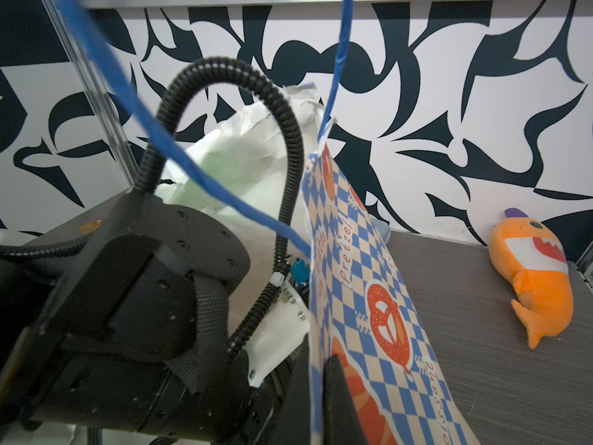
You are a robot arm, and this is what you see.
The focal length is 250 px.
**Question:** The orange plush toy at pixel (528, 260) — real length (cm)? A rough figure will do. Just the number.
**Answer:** 24

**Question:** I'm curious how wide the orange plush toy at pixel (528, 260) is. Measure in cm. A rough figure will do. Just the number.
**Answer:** 9

